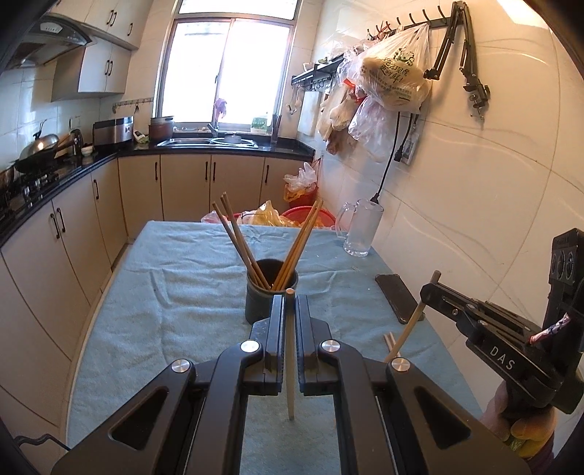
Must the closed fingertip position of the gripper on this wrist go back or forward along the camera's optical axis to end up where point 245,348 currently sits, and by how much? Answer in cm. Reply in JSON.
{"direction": "back", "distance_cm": 5.5}

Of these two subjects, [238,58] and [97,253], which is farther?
[238,58]

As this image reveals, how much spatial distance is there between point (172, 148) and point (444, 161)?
1.485 meters

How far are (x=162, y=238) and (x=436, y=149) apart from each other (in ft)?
2.702

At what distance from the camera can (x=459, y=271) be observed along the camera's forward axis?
473 millimetres

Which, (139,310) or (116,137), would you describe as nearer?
(139,310)

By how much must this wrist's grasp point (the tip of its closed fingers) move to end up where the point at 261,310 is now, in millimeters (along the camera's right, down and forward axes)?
(-45, 72, 213)

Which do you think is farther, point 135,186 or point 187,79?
point 187,79

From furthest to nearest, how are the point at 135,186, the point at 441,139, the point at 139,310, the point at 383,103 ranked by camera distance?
the point at 135,186
the point at 383,103
the point at 441,139
the point at 139,310

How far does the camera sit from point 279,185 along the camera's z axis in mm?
1569

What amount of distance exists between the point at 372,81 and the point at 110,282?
5.823 ft

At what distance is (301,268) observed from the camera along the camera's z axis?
1.768 ft

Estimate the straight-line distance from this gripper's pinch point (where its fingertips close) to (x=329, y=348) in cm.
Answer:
5.7

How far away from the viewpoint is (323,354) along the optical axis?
0.073m

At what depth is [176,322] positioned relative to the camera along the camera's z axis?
0.339m

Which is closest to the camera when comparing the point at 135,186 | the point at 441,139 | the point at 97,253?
the point at 441,139

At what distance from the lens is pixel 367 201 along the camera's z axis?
0.612m

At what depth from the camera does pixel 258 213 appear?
3.177 ft

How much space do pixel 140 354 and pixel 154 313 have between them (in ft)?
0.294

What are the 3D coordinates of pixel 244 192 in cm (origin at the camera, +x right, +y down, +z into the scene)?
(-32.9, -36.0, 154.7)

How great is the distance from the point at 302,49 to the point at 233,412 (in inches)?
88.80

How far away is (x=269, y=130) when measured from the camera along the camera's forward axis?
5.968 feet

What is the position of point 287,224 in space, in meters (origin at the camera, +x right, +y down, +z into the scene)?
(-0.014, -0.090, 1.050)

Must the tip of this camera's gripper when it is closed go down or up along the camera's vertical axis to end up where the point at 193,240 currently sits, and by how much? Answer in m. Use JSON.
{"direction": "up", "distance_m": 0.043}

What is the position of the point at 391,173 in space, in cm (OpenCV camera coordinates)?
(37.6, -26.1, 75.1)

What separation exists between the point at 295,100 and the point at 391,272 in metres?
1.659

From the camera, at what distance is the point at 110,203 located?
1151 mm
